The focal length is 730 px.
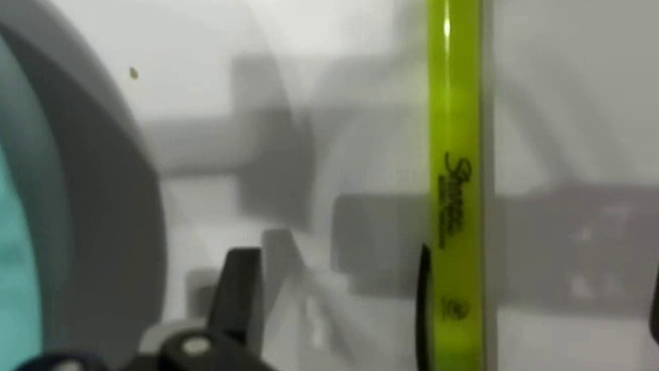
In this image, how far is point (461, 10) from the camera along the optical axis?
0.567 feet

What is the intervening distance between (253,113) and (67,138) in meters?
0.050

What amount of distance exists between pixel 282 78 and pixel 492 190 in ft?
0.209

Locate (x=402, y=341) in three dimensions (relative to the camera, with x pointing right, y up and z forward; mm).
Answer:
(21, -45, 209)

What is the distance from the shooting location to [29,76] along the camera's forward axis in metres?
0.188

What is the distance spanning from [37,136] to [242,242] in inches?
2.80

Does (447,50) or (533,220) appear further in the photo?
(533,220)

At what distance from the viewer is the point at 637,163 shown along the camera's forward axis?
0.194 meters

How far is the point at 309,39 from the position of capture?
18.6 centimetres

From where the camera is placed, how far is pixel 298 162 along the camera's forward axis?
0.638ft

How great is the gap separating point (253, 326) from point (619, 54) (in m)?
0.119

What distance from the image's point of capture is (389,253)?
0.201m

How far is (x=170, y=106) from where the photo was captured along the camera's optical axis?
19.0 centimetres

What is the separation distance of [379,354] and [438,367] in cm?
1.8

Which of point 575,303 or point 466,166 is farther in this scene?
point 575,303

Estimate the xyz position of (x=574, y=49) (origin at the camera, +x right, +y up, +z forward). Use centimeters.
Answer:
(6.2, 3.5, 18.7)

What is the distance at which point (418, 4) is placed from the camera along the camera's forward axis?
184 mm

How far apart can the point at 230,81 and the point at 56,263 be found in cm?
6.7

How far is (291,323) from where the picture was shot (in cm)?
20.7

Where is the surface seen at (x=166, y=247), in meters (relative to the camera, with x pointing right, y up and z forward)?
(-0.045, -0.017, 0.201)
